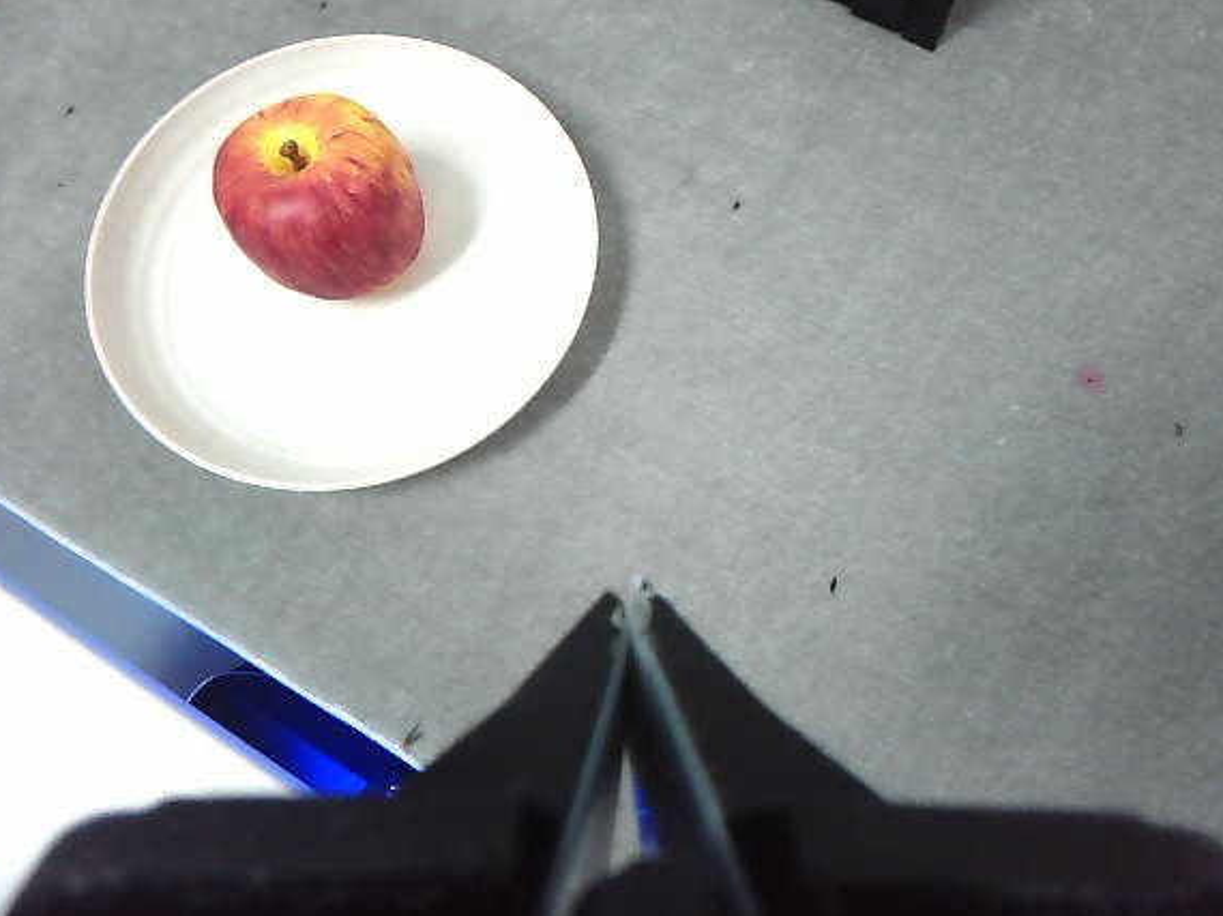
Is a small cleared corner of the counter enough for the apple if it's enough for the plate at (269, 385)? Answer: yes
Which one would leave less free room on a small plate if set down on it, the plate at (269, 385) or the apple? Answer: the plate
